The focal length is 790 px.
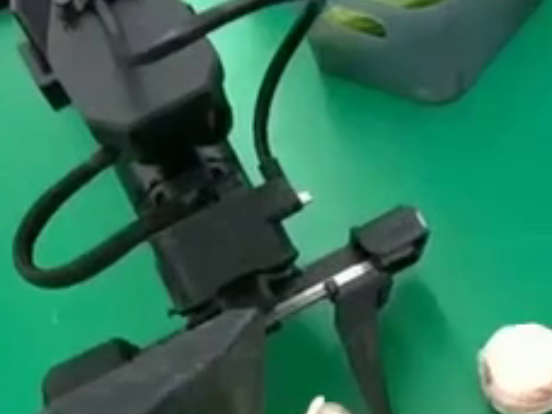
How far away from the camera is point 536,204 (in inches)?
17.28

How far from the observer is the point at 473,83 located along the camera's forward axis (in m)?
0.522

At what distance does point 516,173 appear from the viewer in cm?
45.9

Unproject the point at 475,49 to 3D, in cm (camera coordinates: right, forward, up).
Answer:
(13.2, 50.8, 10.4)

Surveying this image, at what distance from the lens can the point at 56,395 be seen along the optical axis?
35.2 cm

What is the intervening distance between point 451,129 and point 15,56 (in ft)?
1.248

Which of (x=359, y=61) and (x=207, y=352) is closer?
(x=207, y=352)

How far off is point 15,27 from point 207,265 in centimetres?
45.1

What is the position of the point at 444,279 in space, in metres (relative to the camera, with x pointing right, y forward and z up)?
(0.092, 0.423, -0.040)

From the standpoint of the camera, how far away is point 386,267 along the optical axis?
0.379 metres

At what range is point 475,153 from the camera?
18.87 inches

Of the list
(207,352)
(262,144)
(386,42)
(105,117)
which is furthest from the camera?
(386,42)

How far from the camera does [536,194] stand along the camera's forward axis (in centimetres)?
44.5

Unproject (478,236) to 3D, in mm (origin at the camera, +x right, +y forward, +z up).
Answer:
(115, 437, -16)

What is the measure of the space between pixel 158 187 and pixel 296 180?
0.474 ft

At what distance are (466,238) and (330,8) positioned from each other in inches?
7.35

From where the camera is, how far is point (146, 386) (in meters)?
0.083

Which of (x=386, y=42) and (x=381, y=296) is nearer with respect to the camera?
(x=381, y=296)

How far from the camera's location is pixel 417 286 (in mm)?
426

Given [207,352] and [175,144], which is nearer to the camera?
[207,352]

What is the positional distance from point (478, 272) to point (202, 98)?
17.9cm

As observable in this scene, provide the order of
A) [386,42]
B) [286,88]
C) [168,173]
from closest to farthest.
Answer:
[168,173] → [386,42] → [286,88]

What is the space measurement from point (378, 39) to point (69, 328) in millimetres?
253
